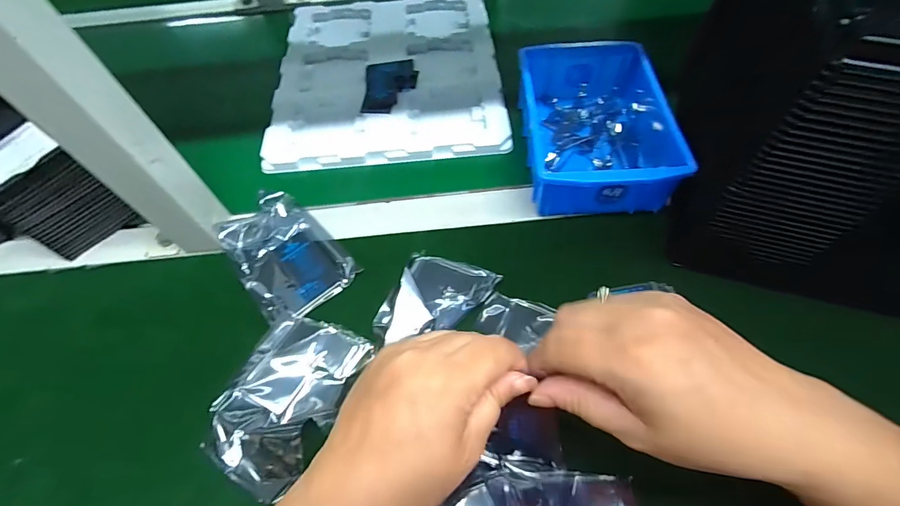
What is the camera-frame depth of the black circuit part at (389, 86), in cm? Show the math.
Edges: (365, 81), (417, 81)
Actual size across the view ≈ 6.4 cm
Size in the image = 417 - 365 = 52 px
Focal length ≈ 410 px
Depth = focal length * actual size / size in the image = 410 * 6.4 / 52 = 50.5 cm
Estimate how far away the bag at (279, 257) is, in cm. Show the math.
Edges: (261, 191), (334, 296)
Actual size across the view ≈ 11.9 cm
Size in the image = sqrt((334 - 261)^2 + (296 - 191)^2) = 128 px
Depth = focal length * actual size / size in the image = 410 * 11.9 / 128 = 38.1 cm
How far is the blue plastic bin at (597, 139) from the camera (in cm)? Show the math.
Edges: (527, 158), (694, 159)
Actual size across the view ≈ 17.0 cm
Size in the image = sqrt((694 - 527)^2 + (159 - 158)^2) = 167 px
Depth = focal length * actual size / size in the image = 410 * 17.0 / 167 = 41.7 cm
